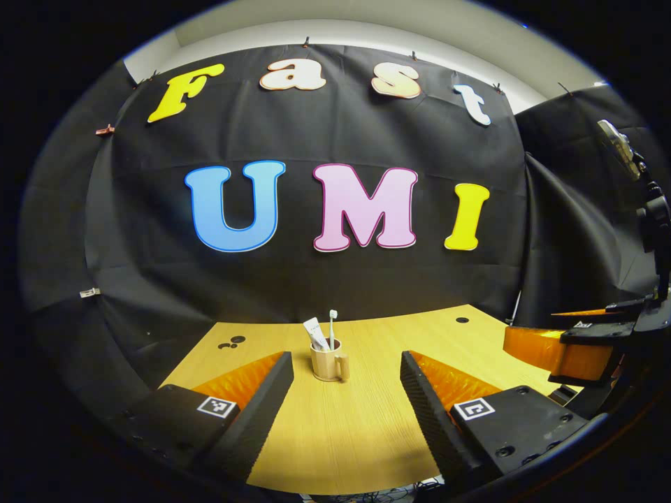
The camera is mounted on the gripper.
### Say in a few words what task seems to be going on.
reaching for a cup holding toothbrushing items

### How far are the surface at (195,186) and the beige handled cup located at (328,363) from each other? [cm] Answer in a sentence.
The distance is about 74.2cm.

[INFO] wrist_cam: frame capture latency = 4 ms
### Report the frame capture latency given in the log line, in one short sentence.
The frame capture latency is 4 ms.

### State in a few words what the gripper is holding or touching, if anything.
nothing, the jaws are open

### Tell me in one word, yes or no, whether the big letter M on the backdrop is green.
No

